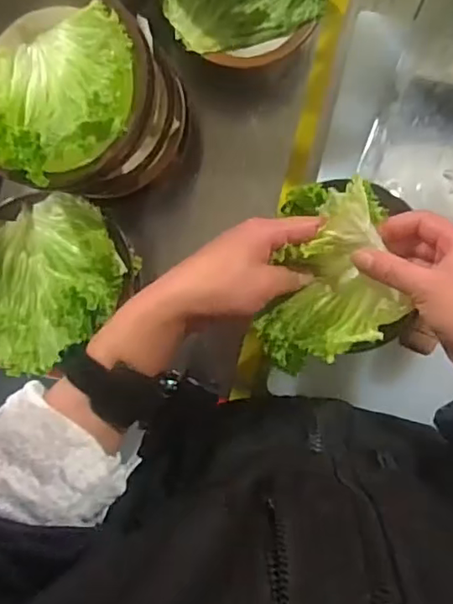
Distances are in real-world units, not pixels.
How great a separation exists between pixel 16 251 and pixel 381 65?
13.96 inches

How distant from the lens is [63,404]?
0.372m

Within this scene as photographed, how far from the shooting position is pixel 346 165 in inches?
20.12

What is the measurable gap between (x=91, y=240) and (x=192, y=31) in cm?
18.3

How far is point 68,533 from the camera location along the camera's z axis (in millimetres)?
359

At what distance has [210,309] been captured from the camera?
0.384 metres

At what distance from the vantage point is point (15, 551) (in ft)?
1.092

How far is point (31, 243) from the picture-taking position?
490mm

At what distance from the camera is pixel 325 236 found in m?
0.412

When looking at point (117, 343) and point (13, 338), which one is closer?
point (117, 343)

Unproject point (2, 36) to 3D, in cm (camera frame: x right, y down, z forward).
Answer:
(-16.0, -18.9, 40.7)

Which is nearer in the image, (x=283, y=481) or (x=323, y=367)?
(x=283, y=481)

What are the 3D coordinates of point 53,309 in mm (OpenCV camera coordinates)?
(-141, 5, 475)

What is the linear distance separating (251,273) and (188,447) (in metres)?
0.136

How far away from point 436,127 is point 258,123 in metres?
0.160

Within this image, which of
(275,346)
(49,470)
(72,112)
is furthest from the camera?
(275,346)

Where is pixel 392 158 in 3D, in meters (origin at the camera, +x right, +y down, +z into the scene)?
(0.145, -0.126, 0.505)

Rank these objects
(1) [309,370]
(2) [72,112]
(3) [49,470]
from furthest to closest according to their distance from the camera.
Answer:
(1) [309,370] → (2) [72,112] → (3) [49,470]

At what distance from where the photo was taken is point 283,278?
1.355ft

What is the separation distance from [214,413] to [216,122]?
282mm

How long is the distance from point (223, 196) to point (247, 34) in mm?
147

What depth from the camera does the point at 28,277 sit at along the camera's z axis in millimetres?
485

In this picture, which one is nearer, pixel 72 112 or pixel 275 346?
pixel 72 112
